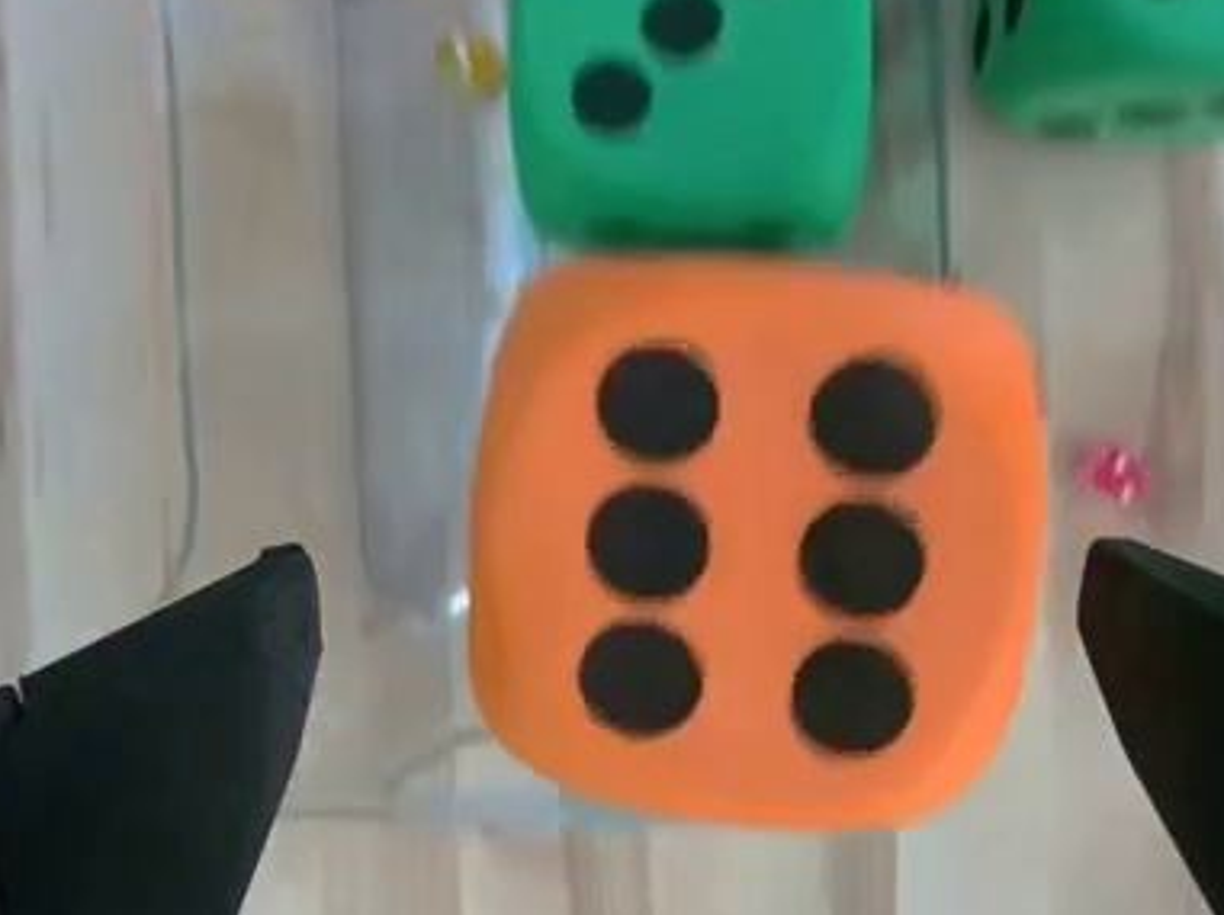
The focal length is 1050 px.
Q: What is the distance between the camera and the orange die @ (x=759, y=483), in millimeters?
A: 142 mm or so.
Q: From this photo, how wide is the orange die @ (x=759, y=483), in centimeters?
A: Probably around 7.9 cm.
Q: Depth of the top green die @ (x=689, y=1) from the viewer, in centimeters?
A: Its depth is about 21.8 cm.
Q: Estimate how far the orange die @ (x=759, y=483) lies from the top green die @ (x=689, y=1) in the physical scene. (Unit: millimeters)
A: Best guess: 123 mm.
